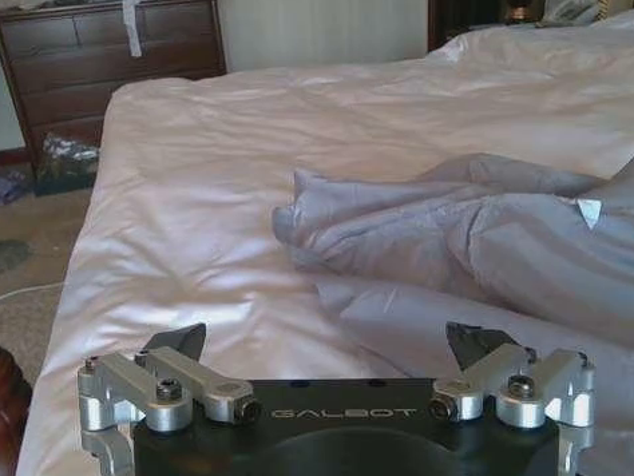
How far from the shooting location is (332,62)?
3.679 metres

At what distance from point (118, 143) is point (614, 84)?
970 millimetres

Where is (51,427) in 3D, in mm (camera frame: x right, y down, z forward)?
(-173, 123, 342)

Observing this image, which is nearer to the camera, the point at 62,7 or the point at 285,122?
the point at 285,122

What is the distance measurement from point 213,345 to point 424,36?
3859 millimetres

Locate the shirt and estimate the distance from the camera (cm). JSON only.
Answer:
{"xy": [511, 253], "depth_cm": 41.7}

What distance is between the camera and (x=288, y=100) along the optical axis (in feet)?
3.911

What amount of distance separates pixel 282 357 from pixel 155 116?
92.3 centimetres

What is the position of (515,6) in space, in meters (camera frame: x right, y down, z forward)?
(0.971, -1.137, 2.547)

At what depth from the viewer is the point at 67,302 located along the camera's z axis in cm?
50.6

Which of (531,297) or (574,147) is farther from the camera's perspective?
(574,147)

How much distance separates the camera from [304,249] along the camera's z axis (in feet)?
1.536

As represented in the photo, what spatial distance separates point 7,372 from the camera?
0.611 m

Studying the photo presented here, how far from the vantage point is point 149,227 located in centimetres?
60.4

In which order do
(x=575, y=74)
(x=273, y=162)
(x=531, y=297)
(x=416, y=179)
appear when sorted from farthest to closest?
(x=575, y=74) > (x=273, y=162) > (x=416, y=179) > (x=531, y=297)

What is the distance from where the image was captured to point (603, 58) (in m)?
1.187

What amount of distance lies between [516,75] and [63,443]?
1.283 metres

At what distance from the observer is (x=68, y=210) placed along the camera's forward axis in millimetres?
2409
